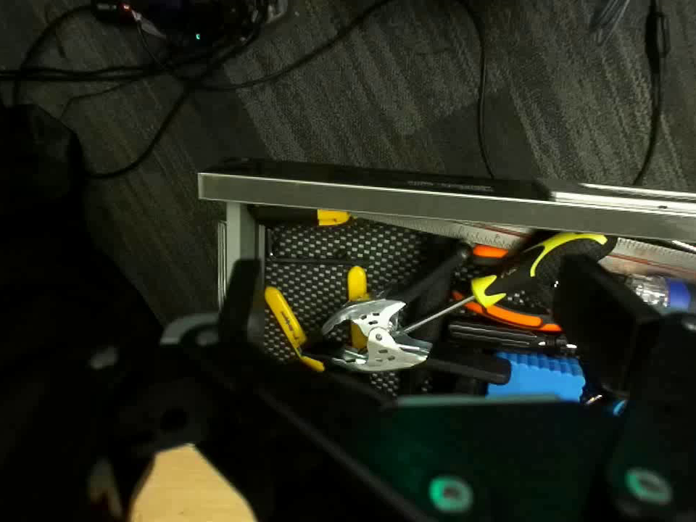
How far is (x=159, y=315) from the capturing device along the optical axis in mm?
1455

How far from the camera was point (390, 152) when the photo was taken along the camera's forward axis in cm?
123.8

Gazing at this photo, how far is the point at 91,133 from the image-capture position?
4.398ft

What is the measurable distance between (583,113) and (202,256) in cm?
96.4

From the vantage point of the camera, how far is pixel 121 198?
137.5 centimetres

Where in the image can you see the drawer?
(378, 202)

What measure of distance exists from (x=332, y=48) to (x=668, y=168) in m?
0.779

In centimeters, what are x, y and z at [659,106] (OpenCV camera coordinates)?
(66.0, -32.9, 114.7)

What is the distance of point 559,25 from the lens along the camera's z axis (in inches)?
44.20

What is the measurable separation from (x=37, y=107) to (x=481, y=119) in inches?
41.92

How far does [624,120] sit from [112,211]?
124.8 cm

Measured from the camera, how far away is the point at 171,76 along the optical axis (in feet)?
4.163

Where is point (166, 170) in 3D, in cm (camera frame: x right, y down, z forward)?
(-45.9, -22.8, 133.6)

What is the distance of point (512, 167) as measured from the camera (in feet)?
3.963

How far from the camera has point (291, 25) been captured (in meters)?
1.196
